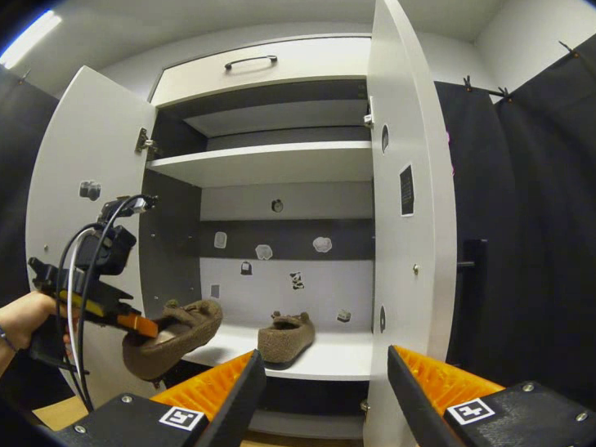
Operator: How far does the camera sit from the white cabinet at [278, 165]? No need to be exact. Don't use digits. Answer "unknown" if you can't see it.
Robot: Fifty-eight centimetres
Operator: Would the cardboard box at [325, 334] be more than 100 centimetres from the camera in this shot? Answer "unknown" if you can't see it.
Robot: unknown
